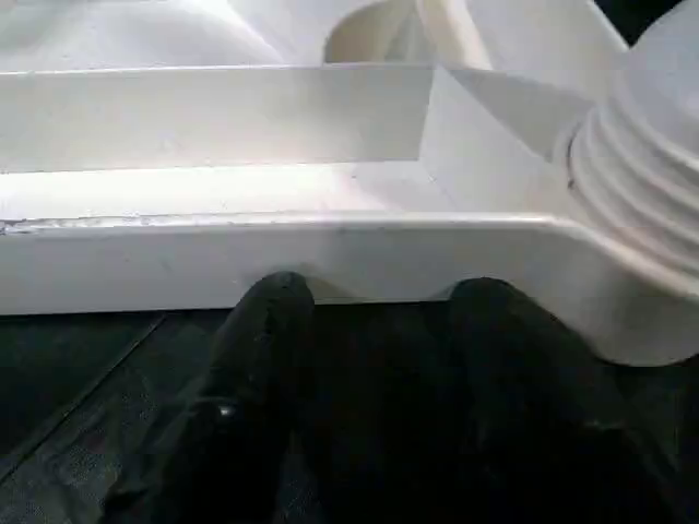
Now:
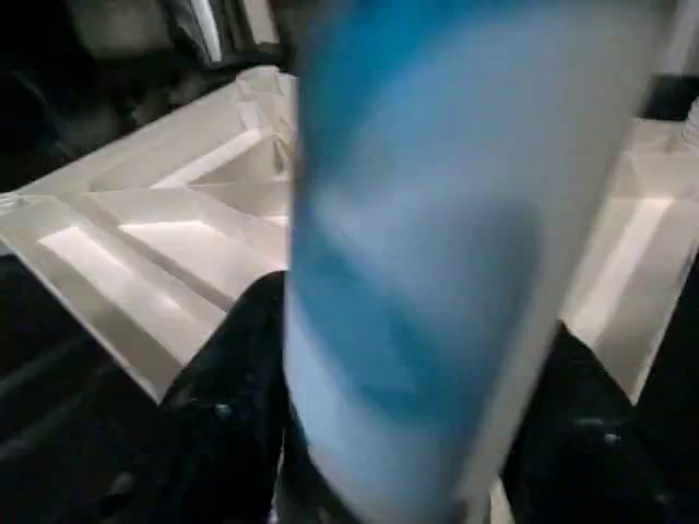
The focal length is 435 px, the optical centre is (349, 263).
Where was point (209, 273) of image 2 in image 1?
out of view
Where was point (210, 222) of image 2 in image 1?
out of view
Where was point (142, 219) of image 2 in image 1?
out of view
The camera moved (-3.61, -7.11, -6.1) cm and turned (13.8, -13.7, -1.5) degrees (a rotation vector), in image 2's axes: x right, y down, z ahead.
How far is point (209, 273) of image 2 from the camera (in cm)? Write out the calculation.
In image 1: out of view, so can't triangulate
Estimated depth: about 30.8 cm
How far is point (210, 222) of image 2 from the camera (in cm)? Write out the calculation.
In image 1: out of view, so can't triangulate
Estimated depth: about 33.9 cm
